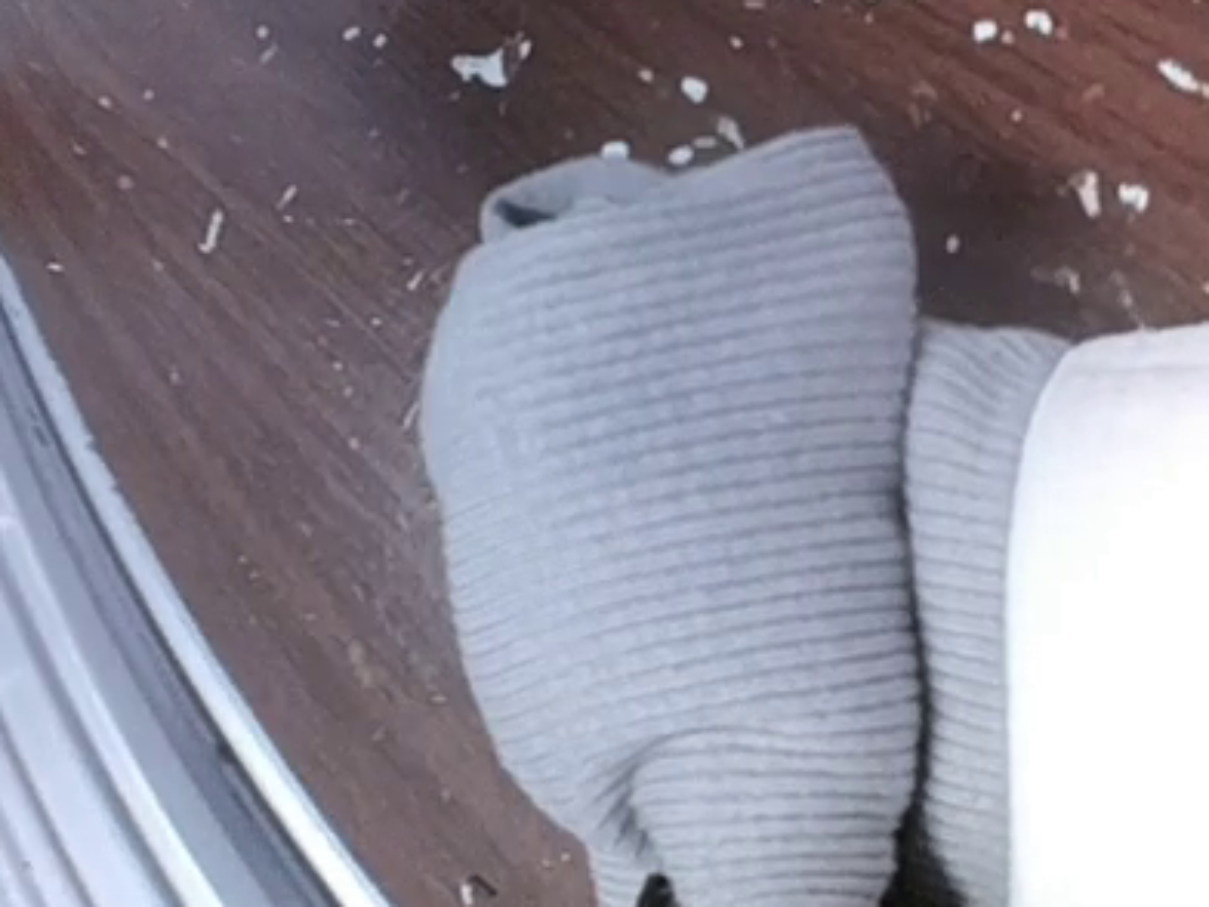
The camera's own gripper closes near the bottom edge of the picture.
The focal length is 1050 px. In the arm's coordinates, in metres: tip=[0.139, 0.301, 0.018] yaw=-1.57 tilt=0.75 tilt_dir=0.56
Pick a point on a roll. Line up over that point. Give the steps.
Roll: pixel (686, 525)
Where the gripper would land: (826, 862)
Gap right in the picture: about 0.006 m, ignoring height (the point only appears left of the landing spot because of the viewpoint)
Gap up in the picture: about 0.036 m
Picture right, in the arm's axes = (cos(yaw), sin(yaw)) = (cos(-1.57), sin(-1.57)) = (0.001, -1.000)
Picture up, in the arm's axes = (-sin(yaw), cos(yaw)) = (1.000, 0.001)
Move = gap right * picture right + gap up * picture up = 0.006 * (0.001, -1.000) + 0.036 * (1.000, 0.001) = (0.036, -0.006) m
New position = tip + move = (0.139, 0.301) + (0.036, -0.006) = (0.175, 0.295) m
Length of the move = sqrt(0.036^2 + (-0.006)^2) = 0.036 m
Lined up before moving (within 0.02 m)? 0.036 >= 0.02, so no
